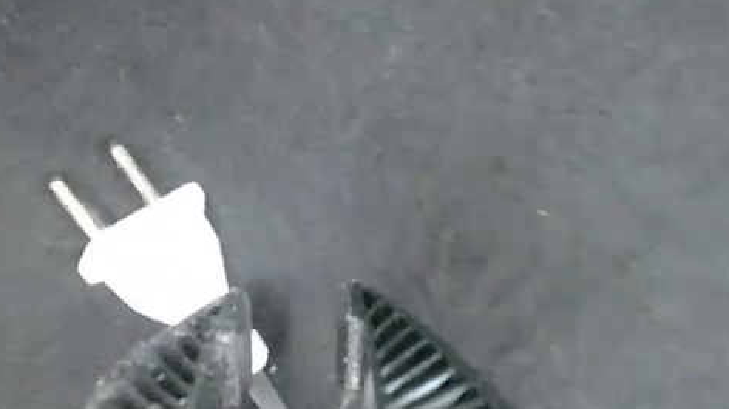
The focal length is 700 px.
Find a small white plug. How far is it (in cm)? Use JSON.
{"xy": [158, 256], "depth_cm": 13.6}
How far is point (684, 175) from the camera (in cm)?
13.5
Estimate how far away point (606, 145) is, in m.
0.13
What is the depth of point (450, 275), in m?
0.14
